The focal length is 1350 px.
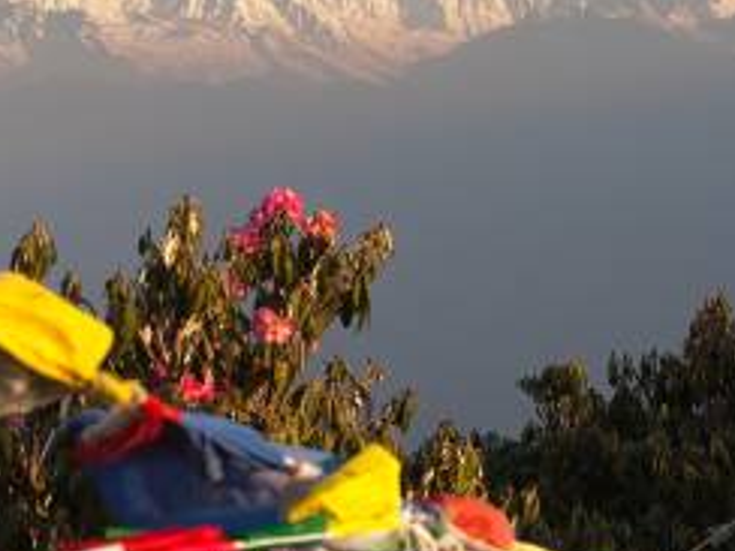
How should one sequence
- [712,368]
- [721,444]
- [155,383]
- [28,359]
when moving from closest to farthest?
[28,359]
[155,383]
[721,444]
[712,368]

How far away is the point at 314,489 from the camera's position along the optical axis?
3217mm

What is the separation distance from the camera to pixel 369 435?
27.1 ft

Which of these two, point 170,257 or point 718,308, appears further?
point 718,308

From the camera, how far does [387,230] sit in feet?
26.8

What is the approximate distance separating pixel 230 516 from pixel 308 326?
487 centimetres

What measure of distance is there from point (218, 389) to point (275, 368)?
1.16 ft

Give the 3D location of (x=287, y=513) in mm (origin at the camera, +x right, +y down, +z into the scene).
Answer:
(-189, 555, 3175)

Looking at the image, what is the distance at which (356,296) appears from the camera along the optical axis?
820cm

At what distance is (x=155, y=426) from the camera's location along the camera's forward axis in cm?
316

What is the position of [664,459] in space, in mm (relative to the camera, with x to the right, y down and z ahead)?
(2962, 1835, 13855)

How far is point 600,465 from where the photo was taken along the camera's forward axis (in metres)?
14.8

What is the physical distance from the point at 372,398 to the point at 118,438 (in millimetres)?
5476

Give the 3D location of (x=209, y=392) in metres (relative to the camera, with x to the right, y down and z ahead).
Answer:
(-0.89, 0.66, 7.56)

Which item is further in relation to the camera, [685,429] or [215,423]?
[685,429]

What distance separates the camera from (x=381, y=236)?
8.24 meters

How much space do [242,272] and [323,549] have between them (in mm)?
4779

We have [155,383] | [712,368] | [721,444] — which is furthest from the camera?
[712,368]

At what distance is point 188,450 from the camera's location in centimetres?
323

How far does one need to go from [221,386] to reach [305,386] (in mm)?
578

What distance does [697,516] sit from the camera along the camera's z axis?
43.4ft

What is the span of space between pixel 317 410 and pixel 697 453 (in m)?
6.81

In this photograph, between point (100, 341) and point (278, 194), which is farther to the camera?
point (278, 194)
